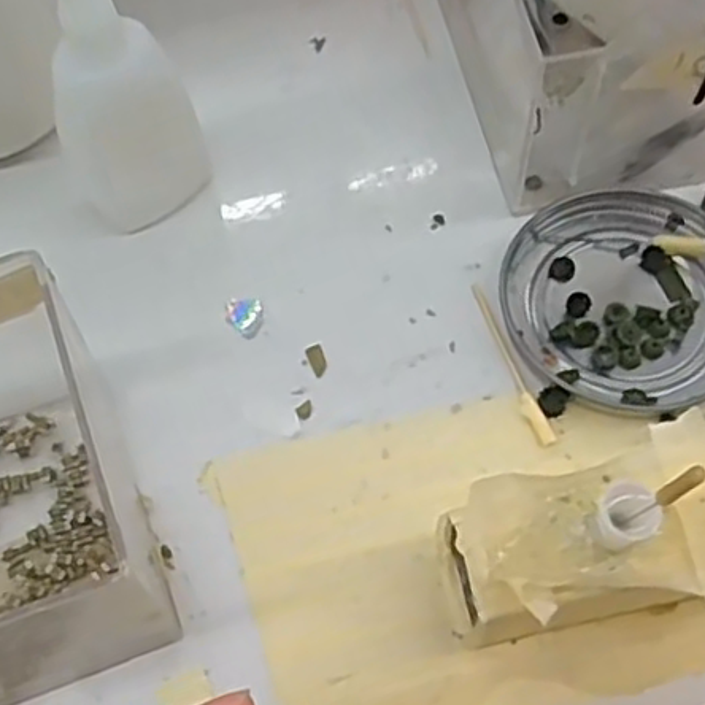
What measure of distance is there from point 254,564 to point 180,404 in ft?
0.187

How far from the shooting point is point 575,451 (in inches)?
10.87

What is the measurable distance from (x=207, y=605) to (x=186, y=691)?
0.077ft

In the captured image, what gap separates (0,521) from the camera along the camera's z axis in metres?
0.268

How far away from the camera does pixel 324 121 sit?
0.341 meters

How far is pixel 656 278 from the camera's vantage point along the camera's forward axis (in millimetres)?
302

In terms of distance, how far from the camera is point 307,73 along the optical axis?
35.2cm

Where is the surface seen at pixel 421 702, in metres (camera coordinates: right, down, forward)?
(0.018, 0.093, 0.244)

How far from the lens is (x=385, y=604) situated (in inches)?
10.11

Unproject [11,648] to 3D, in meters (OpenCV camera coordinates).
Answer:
(-0.092, 0.080, 0.249)

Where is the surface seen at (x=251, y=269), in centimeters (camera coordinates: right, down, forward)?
(-3.3, -2.8, 31.2)

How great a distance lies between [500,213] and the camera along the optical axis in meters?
0.317

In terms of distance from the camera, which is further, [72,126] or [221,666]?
[72,126]

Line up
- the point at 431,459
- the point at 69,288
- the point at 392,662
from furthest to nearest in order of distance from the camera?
the point at 69,288, the point at 431,459, the point at 392,662

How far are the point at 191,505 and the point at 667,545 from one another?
133 millimetres

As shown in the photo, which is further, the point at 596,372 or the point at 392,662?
the point at 596,372

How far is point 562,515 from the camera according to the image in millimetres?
234

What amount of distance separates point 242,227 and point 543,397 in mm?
117

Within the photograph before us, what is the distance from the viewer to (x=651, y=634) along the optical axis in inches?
9.79

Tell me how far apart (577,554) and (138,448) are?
0.133 meters

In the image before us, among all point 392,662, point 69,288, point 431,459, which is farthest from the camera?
point 69,288

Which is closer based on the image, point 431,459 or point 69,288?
point 431,459
